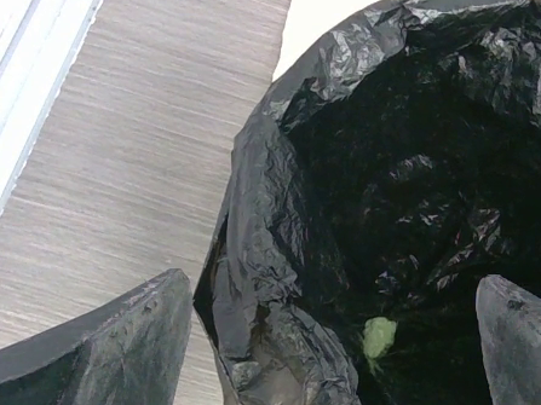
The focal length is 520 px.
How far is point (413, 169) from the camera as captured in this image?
1.184ft

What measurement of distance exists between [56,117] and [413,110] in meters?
0.324

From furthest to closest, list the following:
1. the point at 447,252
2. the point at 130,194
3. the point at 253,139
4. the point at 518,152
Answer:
the point at 130,194
the point at 447,252
the point at 518,152
the point at 253,139

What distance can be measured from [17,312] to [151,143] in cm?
17.5

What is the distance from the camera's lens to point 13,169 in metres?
0.484

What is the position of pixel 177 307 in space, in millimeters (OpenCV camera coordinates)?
(-23, 27, 138)

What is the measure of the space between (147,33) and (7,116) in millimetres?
147

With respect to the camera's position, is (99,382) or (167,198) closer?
(99,382)

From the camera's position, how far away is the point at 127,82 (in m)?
0.501

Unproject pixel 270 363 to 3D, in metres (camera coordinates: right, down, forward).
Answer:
(0.001, 0.062, 0.200)

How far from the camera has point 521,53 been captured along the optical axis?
0.832 ft

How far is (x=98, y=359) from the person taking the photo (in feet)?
0.312

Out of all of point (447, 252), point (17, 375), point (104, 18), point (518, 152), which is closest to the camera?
point (17, 375)

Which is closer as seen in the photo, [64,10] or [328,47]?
[328,47]

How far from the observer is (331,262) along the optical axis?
25.6 cm

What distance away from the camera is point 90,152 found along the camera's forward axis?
1.576 ft

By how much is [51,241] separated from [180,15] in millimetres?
242

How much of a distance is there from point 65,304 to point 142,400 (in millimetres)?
358

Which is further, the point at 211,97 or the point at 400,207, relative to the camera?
the point at 211,97

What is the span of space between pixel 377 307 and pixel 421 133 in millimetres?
164

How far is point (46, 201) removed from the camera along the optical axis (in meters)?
0.467

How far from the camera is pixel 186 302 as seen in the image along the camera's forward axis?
0.483 feet

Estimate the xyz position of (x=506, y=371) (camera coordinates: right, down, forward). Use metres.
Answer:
(0.054, 0.039, 0.113)
